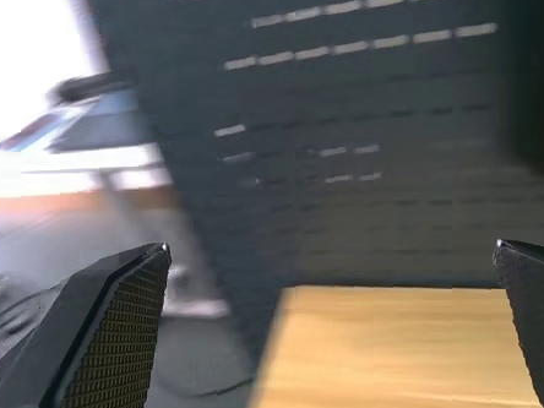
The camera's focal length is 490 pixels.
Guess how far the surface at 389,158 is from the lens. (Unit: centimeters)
35.0 centimeters

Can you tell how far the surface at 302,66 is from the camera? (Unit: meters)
0.326 meters

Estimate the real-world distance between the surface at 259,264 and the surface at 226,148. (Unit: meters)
0.129 meters

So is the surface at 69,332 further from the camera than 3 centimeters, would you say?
yes

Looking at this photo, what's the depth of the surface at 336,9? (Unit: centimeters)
29.5 centimeters

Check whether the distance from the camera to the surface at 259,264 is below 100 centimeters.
yes

